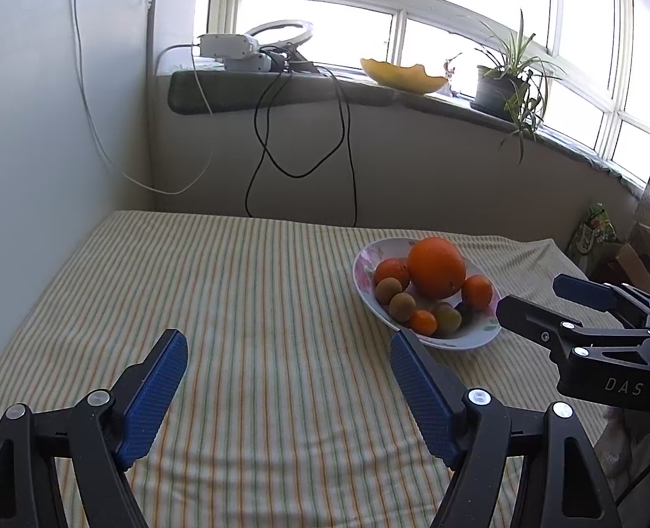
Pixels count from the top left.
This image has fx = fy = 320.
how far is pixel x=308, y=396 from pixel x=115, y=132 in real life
45.0 centimeters.
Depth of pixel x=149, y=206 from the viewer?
55.2 centimeters.
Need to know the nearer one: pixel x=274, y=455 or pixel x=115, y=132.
Pixel x=274, y=455.
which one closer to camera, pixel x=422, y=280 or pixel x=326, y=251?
Pixel x=422, y=280.
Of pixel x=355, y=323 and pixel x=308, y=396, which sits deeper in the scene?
Pixel x=355, y=323.
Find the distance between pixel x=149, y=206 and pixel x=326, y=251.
39.3 centimeters.
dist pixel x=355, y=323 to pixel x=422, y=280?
8.1 centimeters.
